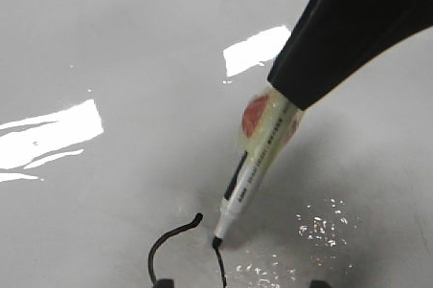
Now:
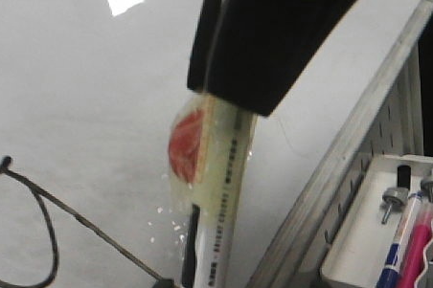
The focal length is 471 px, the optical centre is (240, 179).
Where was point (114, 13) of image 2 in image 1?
hidden
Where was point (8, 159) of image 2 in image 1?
[200, 216]
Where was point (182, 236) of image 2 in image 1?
out of view
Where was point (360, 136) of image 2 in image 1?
out of view
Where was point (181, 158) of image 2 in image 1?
moved
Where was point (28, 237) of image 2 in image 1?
[207, 287]
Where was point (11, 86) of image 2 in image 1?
[209, 155]
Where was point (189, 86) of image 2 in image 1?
moved
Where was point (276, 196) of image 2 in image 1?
out of view
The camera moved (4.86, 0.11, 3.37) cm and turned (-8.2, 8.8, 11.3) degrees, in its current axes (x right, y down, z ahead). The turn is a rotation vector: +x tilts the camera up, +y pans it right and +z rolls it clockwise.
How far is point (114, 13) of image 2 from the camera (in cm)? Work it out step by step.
In image 1: hidden, so can't triangulate
Estimated depth ≈ 30.5 cm
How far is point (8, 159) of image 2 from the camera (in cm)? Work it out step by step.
In image 1: (200, 216)
Lens distortion: small
With the camera's turn undone = (200, 216) rotated by (8.2, -8.8, -11.3) degrees = (128, 163)
Shift in x = 128 - 8 = 120 px
Pixels from centre = 128 - 240 = -112 px
Depth = (focal length · move right - pixels from centre · move ahead) / shift = (471 · 4.86 - (-112) · 3.37) / 120 = (2289.06 - (-377.44)) / 120 = 2666.5 / 120 = 22.2 cm
